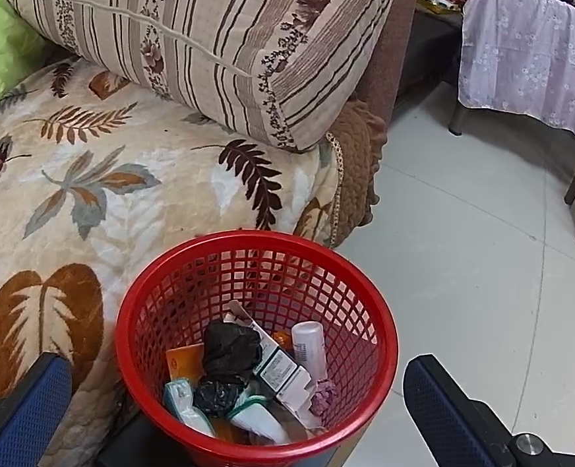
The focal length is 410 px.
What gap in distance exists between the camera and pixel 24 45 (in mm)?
627

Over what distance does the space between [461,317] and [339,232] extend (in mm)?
456

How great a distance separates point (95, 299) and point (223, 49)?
1.008ft

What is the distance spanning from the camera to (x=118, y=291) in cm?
31.5

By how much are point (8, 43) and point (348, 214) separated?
0.715 m

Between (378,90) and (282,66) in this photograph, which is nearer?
(282,66)

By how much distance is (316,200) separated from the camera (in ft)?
1.795

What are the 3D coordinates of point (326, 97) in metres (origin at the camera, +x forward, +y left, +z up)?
(0.437, -0.046, 0.152)

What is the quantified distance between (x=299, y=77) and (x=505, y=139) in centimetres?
181.4

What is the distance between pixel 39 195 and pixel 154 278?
7.52 inches

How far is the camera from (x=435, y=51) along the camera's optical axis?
66.77 inches

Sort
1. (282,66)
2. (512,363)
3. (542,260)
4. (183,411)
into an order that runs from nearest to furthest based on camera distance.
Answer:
(183,411) < (282,66) < (512,363) < (542,260)

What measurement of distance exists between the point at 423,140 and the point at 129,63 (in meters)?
1.326

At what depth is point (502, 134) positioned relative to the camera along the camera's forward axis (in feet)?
6.061

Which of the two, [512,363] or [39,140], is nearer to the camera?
[39,140]

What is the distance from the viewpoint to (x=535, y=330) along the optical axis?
2.908ft

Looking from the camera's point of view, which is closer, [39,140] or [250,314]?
[250,314]

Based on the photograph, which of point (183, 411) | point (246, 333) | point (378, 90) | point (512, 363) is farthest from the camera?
point (512, 363)

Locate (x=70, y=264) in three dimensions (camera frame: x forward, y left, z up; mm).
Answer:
(315, 187, -27)

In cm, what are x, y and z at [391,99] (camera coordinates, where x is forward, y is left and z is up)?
(81.0, -22.6, 28.3)

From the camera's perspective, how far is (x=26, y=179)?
1.319ft

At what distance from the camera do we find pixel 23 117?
0.518 meters

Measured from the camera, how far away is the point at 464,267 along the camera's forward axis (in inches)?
40.85
